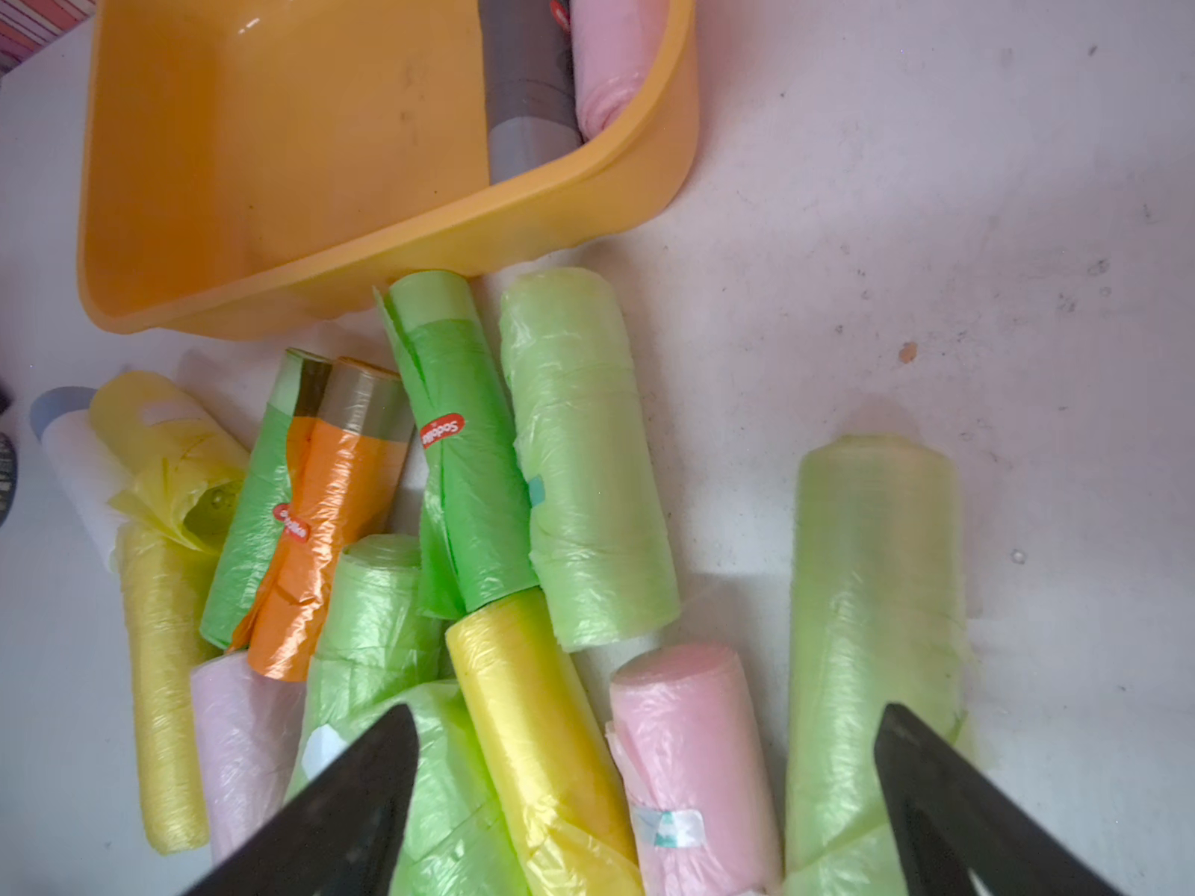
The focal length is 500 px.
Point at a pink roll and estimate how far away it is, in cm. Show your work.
Position in the image: (690, 759)
Edges: (626, 789), (763, 760)
Span in pixels = sqrt((763 - 626)^2 + (789 - 760)^2) = 140 px
Physical span ≈ 4.8 cm
Depth = focal length * physical span / span in pixels = 500 * 4.8 / 140 = 17.1 cm
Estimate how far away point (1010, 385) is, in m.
0.181
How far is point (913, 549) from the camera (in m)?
0.153
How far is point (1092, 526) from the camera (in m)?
0.169
